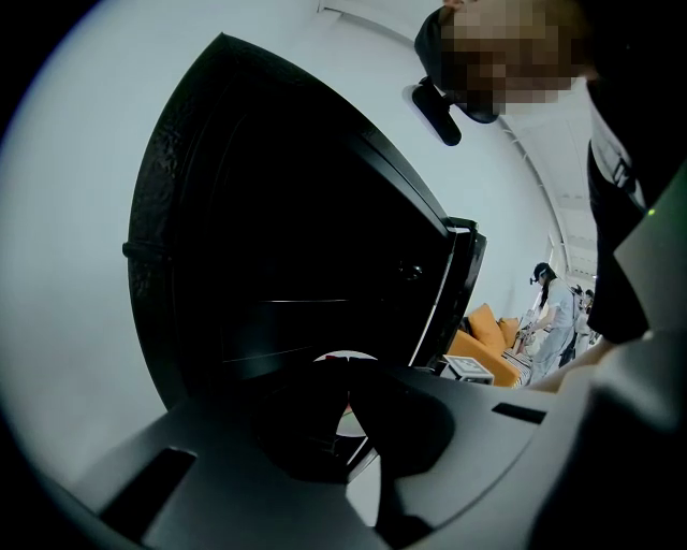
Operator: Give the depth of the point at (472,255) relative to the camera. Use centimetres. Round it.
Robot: Around 23cm
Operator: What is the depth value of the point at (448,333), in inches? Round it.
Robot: Around 10in
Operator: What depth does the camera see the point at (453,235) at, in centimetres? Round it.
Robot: Around 23cm
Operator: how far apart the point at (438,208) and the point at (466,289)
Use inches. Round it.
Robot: Around 7in
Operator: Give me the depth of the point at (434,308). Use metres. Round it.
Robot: Around 0.26m
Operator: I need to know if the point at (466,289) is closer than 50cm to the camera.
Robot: Yes
